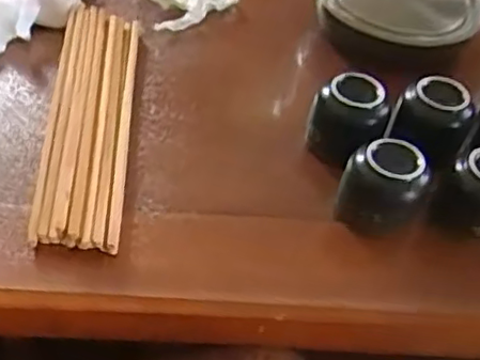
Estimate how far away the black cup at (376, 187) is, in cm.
42.3
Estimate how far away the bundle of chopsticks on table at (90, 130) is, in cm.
47.5
